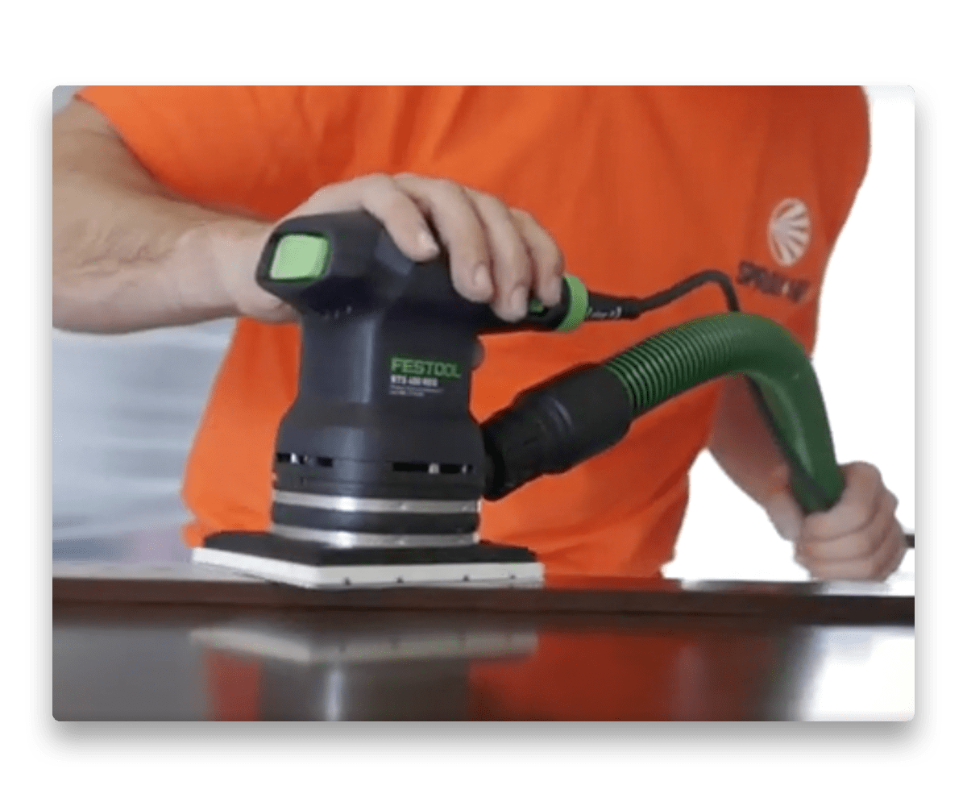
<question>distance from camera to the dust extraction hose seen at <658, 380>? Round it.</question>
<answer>99 cm.</answer>
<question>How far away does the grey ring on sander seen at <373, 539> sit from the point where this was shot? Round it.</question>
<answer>90 cm.</answer>
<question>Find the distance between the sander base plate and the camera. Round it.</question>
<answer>90 cm.</answer>
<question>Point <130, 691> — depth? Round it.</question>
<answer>81 cm.</answer>
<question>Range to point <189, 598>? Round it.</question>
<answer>92 cm.</answer>
